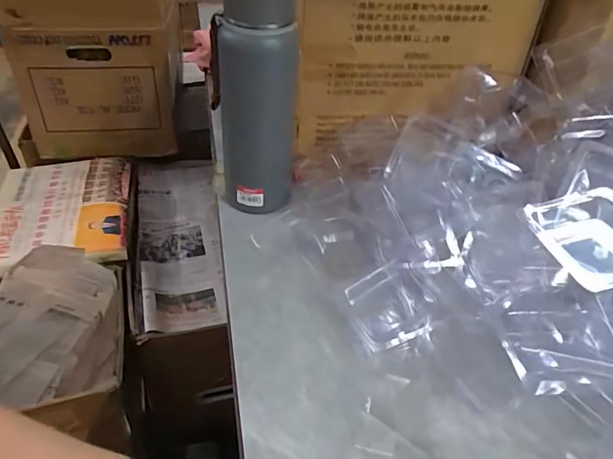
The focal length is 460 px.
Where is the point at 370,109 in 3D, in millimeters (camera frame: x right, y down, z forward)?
(82, -155, 590)

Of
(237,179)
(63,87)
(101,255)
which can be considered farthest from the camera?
(63,87)

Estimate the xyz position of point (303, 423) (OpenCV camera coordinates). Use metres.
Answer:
(-0.003, 0.151, 0.374)

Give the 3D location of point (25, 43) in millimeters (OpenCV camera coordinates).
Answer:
(-604, -401, 960)

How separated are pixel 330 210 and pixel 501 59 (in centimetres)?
28.6

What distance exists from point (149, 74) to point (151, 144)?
0.605ft

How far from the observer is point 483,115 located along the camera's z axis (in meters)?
0.58

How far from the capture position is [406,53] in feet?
1.80

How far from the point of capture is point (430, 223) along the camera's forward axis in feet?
1.51

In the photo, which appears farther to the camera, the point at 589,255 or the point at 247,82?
the point at 247,82

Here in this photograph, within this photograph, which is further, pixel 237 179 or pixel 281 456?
pixel 237 179

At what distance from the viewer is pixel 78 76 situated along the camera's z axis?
1036 mm

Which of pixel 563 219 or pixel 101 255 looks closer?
pixel 563 219

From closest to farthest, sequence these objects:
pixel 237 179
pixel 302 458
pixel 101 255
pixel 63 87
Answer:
pixel 302 458
pixel 237 179
pixel 101 255
pixel 63 87

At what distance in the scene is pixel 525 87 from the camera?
56.2 cm

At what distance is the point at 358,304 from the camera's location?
453 millimetres

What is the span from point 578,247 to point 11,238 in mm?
969

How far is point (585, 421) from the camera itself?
0.39 m

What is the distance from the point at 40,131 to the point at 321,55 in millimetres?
884

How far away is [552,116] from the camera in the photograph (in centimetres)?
47.7

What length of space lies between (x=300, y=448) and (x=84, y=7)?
0.95 metres

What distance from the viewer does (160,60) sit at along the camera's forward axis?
1.04m

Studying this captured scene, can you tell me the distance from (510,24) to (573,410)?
1.365 feet
